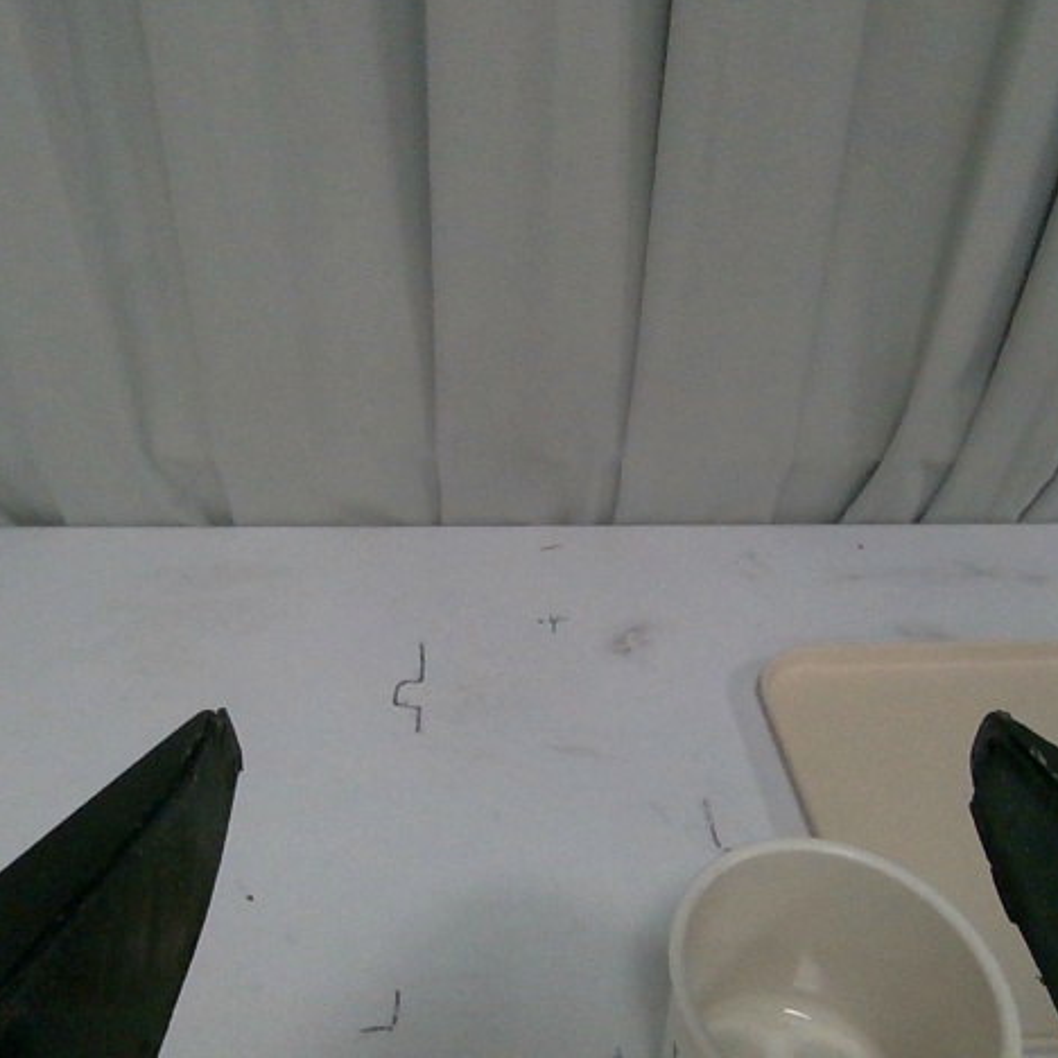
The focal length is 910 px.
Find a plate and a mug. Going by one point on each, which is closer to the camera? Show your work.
Plate: at (912, 731), depth ≈ 45.8 cm
Mug: at (842, 957), depth ≈ 31.4 cm
Comparison: 31.4 < 45.8
Closer to the camera: mug
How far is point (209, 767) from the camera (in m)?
0.09
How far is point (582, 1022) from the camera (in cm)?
33.0
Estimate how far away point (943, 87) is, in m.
0.46
